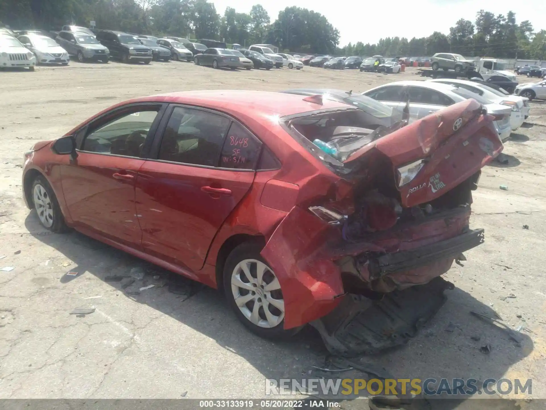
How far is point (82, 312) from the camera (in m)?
3.93
